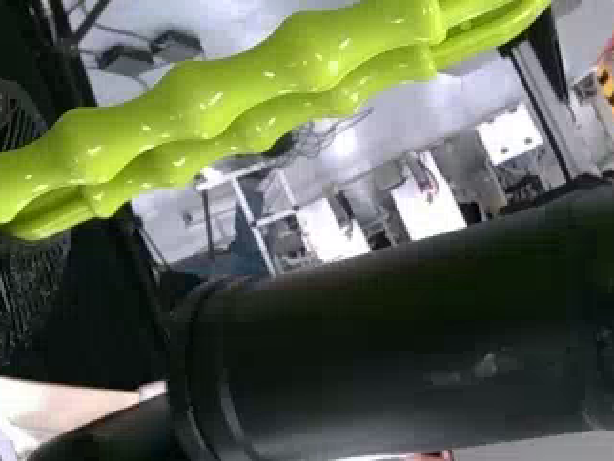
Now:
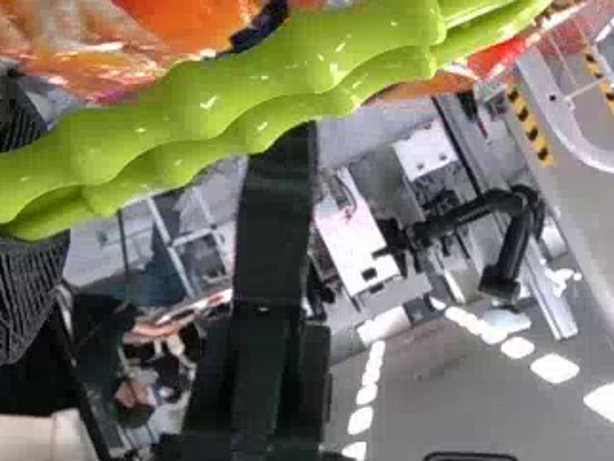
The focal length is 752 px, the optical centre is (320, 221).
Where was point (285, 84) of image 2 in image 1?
moved
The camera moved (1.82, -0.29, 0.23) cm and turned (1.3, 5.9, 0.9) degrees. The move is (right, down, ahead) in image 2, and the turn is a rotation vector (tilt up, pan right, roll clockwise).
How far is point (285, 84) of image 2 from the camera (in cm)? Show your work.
Same point in image 1: it moved, so can't triangulate
Estimated depth ≈ 13.3 cm
